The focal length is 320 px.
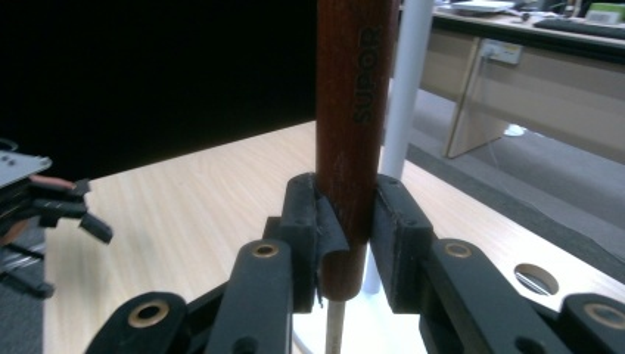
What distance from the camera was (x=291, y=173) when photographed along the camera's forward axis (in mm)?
592

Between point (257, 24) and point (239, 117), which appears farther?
point (239, 117)

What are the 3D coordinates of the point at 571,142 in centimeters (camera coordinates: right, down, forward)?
(106.6, -14.1, 130.7)

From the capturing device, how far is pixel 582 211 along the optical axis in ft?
4.74

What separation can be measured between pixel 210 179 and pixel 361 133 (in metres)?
0.53

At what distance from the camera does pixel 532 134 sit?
2.06m

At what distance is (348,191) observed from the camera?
0.292 ft

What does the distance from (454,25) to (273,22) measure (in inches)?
25.66

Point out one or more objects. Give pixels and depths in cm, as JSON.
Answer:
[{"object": "handle", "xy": [354, 111], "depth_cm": 7.9}]

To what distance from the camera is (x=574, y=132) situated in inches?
50.65

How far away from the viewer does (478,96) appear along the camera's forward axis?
156.0 centimetres

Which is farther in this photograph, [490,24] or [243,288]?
[490,24]

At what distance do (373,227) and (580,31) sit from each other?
159.9 cm

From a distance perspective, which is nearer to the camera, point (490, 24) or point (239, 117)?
point (490, 24)

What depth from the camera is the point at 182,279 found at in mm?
394

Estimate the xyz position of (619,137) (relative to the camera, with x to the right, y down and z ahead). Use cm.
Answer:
(113.8, -14.4, 117.8)

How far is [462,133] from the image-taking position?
1.72 meters

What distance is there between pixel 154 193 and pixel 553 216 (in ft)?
5.28
